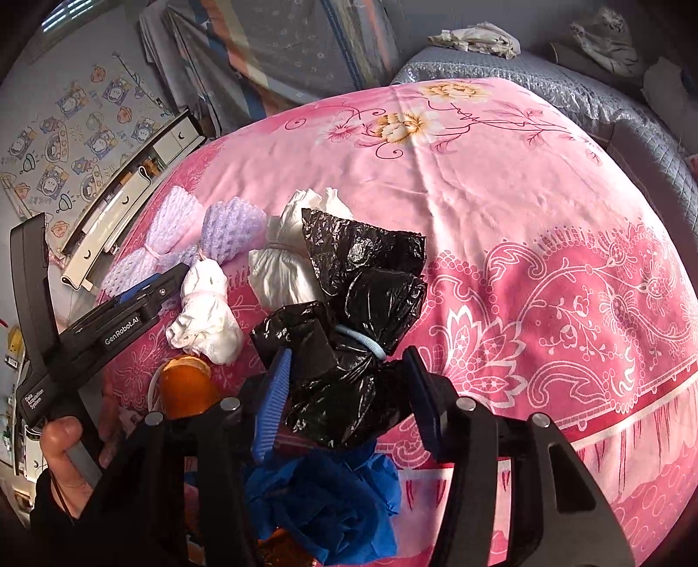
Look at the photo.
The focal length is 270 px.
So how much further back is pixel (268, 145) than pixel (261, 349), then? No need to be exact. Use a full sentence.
How much farther pixel (268, 145) is than pixel (261, 349) from the camera: 20 cm.
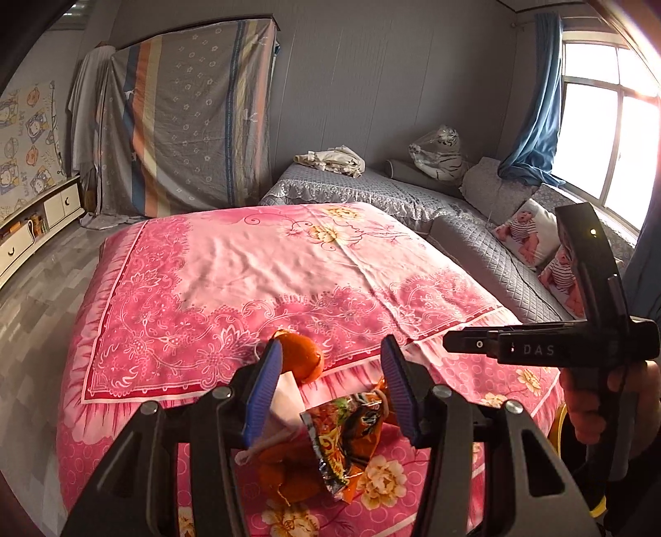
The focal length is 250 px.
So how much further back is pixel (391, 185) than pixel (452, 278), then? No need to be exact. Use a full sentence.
How much farther pixel (391, 185) is than pixel (452, 278) from the camera: 127 cm.
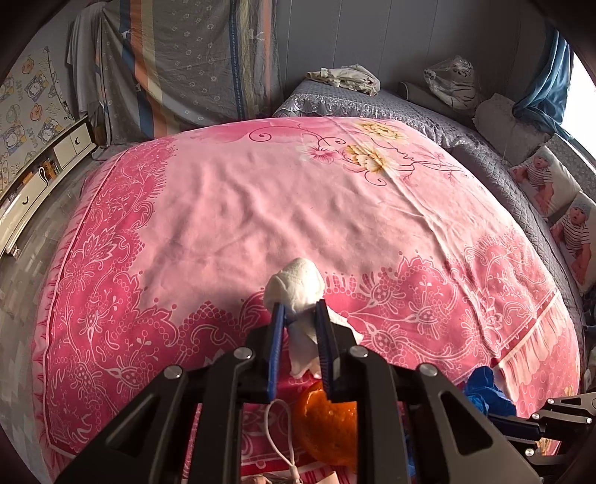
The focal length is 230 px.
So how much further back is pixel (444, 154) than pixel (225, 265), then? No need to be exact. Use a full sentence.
How much farther pixel (444, 154) is than pixel (225, 265) from the camera: 18 cm.
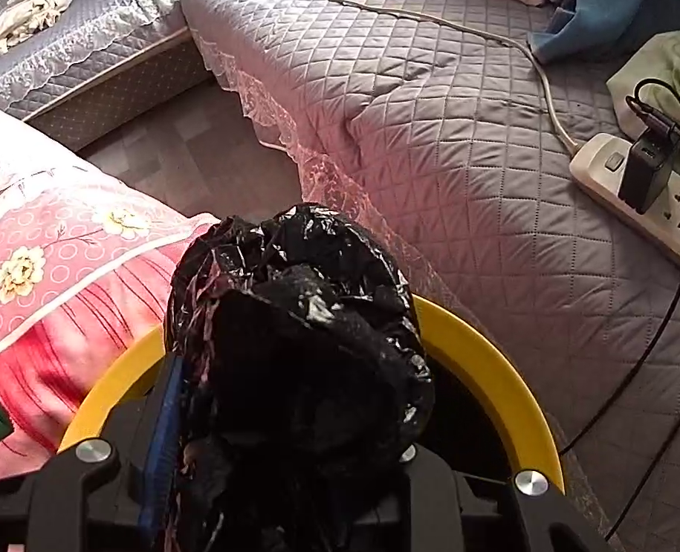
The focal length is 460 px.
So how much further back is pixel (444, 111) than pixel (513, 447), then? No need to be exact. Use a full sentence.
How much farther pixel (444, 111) is than pixel (513, 447) from the camera: 29 cm.
